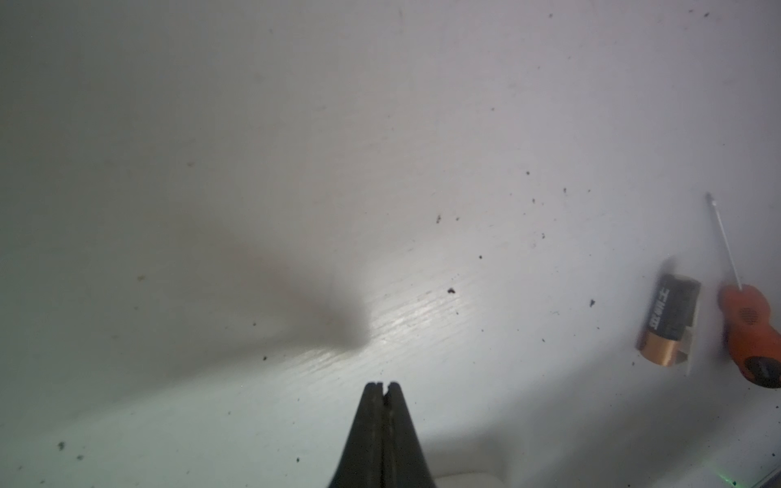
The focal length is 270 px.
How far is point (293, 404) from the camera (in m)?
0.107
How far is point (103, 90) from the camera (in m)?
0.069
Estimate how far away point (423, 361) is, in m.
0.119
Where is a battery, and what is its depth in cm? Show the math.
Pixel: (673, 307)
Opposite edges: (656, 363), (683, 276)
Span in the image = sqrt((683 - 656)^2 + (363 - 276)^2) = 91 px
Actual span: about 5.0 cm
Depth = focal length * actual span / span in the image = 270 * 5.0 / 91 = 14.8 cm
